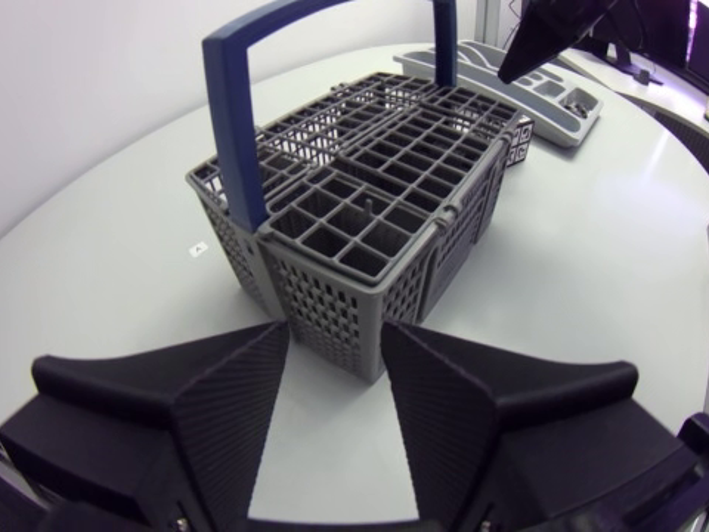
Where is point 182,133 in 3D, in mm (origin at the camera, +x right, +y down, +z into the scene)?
(-293, -223, 485)

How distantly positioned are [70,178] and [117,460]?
2.160ft

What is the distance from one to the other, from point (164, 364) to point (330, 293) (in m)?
0.102

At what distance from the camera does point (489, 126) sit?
0.211 m

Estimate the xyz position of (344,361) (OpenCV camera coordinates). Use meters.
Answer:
(-0.006, 0.063, 0.214)

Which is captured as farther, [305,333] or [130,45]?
[130,45]

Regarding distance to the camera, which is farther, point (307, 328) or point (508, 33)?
point (508, 33)

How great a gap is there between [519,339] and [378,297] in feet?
0.523

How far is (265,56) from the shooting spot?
61.1 cm

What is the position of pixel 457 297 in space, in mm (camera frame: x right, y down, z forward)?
(84, 27, 264)

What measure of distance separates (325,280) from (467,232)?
13.5 cm

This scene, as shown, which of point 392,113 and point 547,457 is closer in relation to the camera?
point 547,457

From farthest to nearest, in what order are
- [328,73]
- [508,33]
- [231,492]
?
1. [508,33]
2. [328,73]
3. [231,492]

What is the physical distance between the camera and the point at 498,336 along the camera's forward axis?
0.240 meters

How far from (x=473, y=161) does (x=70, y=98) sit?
616 millimetres

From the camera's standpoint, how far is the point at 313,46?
0.684 meters

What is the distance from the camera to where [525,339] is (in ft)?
0.774

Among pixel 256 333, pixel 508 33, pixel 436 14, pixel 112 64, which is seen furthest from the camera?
pixel 508 33

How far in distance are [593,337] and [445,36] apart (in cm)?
27.4

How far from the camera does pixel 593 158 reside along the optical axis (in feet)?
1.300

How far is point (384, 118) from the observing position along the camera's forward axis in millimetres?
219

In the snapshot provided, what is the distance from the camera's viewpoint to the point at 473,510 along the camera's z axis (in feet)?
0.155

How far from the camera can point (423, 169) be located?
0.188 meters
